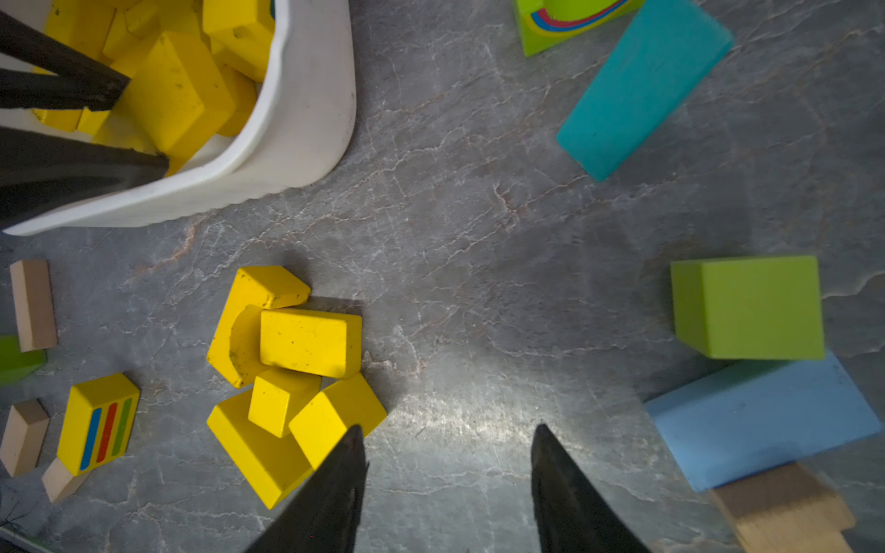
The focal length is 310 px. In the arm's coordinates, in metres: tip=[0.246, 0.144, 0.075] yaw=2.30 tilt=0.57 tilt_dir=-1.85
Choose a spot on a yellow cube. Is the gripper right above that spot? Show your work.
Yellow cube: at (345, 406)
Where the gripper would land: (486, 379)
Gap right in the picture ≈ -0.067 m
Gap up in the picture ≈ -0.014 m
Picture right, in the arm's axes = (cos(yaw), sin(yaw)) = (cos(2.30), sin(2.30)) = (-0.666, 0.746)
Picture up, in the arm's axes = (-sin(yaw), cos(yaw)) = (-0.746, -0.666)
Move = gap right · picture right + gap up · picture up = -0.067 · (-0.666, 0.746) + (-0.014) · (-0.746, -0.666) = (0.055, -0.041) m
Goal = tip + move = (0.246, 0.144) + (0.055, -0.041) = (0.301, 0.103) m
Distance to move = √(0.055² + (-0.041)²) = 0.069 m
Lined up (within 0.02 m)? 0.069 ≥ 0.02, so no
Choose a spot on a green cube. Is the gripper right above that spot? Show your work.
Green cube: at (745, 302)
Where the gripper would land: (486, 379)
Gap right in the picture ≈ 0.089 m
Gap up in the picture ≈ 0.041 m
Picture right, in the arm's axes = (cos(yaw), sin(yaw)) = (cos(2.30), sin(2.30)) = (-0.666, 0.746)
Picture up, in the arm's axes = (-sin(yaw), cos(yaw)) = (-0.746, -0.666)
Move = gap right · picture right + gap up · picture up = 0.089 · (-0.666, 0.746) + 0.041 · (-0.746, -0.666) = (-0.090, 0.039) m
Goal = tip + move = (0.246, 0.144) + (-0.090, 0.039) = (0.156, 0.183) m
Distance to move = √((-0.090)² + 0.039²) = 0.098 m
Lined up (within 0.02 m)? 0.098 ≥ 0.02, so no
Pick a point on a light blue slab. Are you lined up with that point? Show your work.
Light blue slab: at (674, 43)
Where the gripper would land: (486, 379)
Gap right in the picture ≈ 0.068 m
Gap up in the picture ≈ 0.119 m
Picture right, in the arm's axes = (cos(yaw), sin(yaw)) = (cos(2.30), sin(2.30)) = (-0.666, 0.746)
Picture up, in the arm's axes = (-sin(yaw), cos(yaw)) = (-0.746, -0.666)
Move = gap right · picture right + gap up · picture up = 0.068 · (-0.666, 0.746) + 0.119 · (-0.746, -0.666) = (-0.134, -0.029) m
Goal = tip + move = (0.246, 0.144) + (-0.134, -0.029) = (0.112, 0.115) m
Distance to move = √((-0.134)² + (-0.029)²) = 0.137 m
Lined up (within 0.02 m)? 0.137 ≥ 0.02, so no
